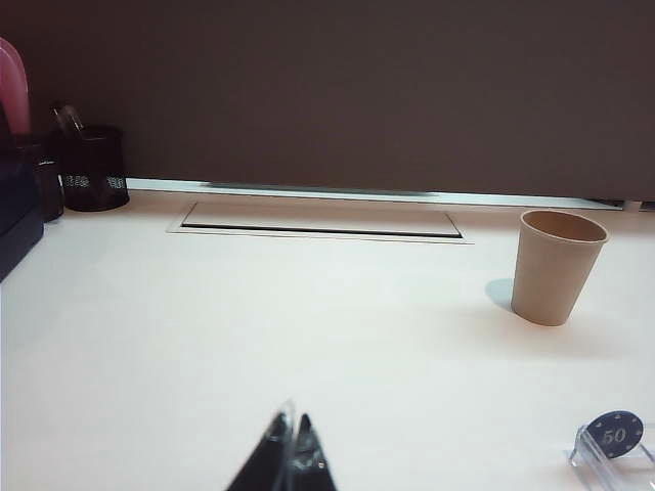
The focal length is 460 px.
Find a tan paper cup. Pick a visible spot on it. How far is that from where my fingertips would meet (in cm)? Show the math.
Where the fingertips would meet: at (290, 432), depth ~ 9.5 cm
Tan paper cup: at (560, 242), depth ~ 39.5 cm
Ahead = object depth - fingertip depth = 39.5 - 9.5 = 30.0 cm
Right of the fingertips ~ 19.9 cm
Down from the fingertips ~ -4.1 cm
Total distance = sqrt(ahead**2 + right**2 + down**2) = sqrt(30.0**2 + 19.9**2 + (-4.1)**2) = 36.2 cm
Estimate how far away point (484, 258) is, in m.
0.569
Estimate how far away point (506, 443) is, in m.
0.312
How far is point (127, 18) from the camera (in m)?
0.591
